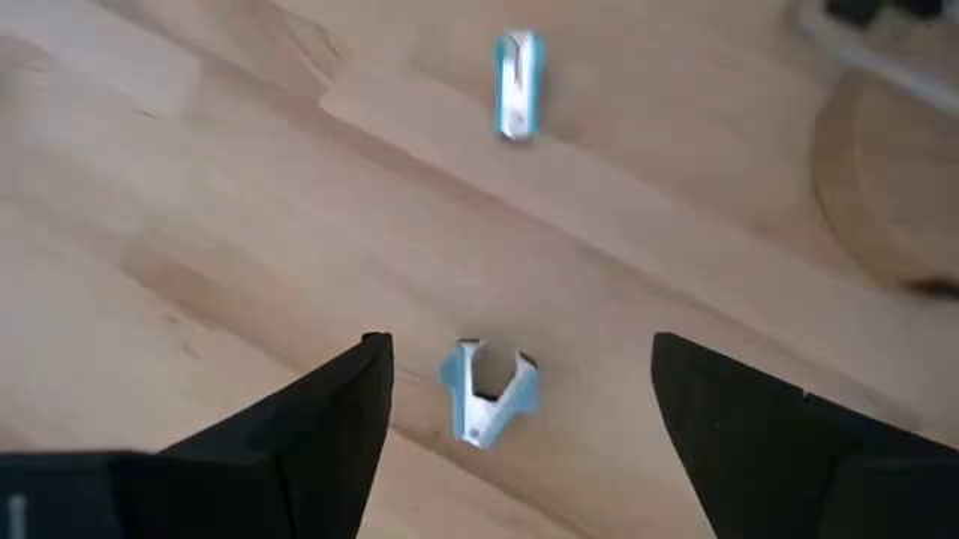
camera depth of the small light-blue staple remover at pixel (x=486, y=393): 26.1 cm
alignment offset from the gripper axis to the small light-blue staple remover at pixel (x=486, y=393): left by 0.9 cm, then down by 9.4 cm
